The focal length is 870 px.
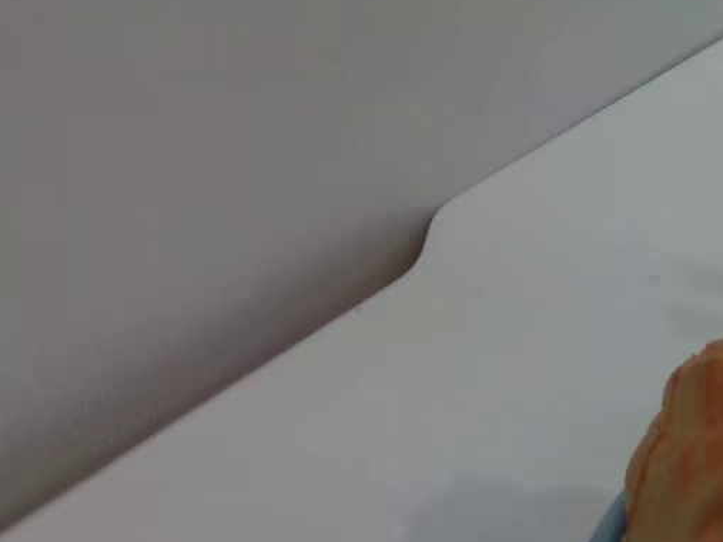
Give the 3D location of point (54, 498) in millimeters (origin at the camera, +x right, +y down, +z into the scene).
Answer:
(-112, 83, 316)

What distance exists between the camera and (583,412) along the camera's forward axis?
35.0cm

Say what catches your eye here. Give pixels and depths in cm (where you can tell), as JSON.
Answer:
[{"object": "grey wall", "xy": [171, 147], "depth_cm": 28.9}, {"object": "bread", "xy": [719, 491]}]

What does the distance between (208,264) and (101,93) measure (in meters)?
0.094

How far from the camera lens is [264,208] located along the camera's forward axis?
1.117 ft

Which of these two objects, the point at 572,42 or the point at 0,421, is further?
the point at 572,42

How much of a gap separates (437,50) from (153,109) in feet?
0.450

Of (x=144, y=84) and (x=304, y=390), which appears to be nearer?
(x=144, y=84)

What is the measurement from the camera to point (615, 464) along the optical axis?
33.3 cm

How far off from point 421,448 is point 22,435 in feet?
0.487

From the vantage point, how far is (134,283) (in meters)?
0.312

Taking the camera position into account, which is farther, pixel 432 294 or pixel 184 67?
pixel 432 294

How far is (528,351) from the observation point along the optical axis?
371 millimetres

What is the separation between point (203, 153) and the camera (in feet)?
0.986

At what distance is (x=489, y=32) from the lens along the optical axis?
0.381 meters

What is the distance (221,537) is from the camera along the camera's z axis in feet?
0.998

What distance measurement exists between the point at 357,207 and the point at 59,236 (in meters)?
0.145

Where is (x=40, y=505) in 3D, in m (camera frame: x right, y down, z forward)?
(-0.126, 0.092, 0.339)
